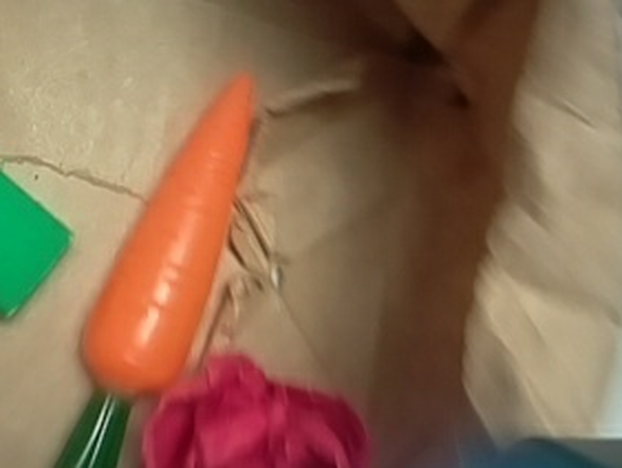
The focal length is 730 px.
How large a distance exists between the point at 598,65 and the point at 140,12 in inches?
5.10

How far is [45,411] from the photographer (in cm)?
19.6

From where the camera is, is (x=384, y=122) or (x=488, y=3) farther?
(x=384, y=122)

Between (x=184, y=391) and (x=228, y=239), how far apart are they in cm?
5.3

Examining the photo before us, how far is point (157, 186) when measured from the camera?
0.205 m

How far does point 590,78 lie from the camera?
0.143 m

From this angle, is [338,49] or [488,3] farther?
[338,49]

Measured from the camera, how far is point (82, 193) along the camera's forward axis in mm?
204

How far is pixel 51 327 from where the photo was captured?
7.81 inches

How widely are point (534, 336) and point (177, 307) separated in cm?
9.3

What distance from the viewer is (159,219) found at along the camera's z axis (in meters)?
0.199

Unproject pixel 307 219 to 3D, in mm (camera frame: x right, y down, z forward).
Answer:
(-1, -4, 227)

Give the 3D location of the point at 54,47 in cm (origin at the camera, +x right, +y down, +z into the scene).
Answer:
(-7.3, -5.5, 20.3)

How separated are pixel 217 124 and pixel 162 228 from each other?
0.034m

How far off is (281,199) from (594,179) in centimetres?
10.1

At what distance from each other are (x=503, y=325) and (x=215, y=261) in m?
0.088

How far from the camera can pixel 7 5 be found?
0.198 m

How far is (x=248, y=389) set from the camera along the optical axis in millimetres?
184

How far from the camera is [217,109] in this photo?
20.9 centimetres

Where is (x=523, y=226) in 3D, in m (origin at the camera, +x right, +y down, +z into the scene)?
(0.039, -0.001, 0.143)

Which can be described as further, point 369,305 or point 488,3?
point 369,305
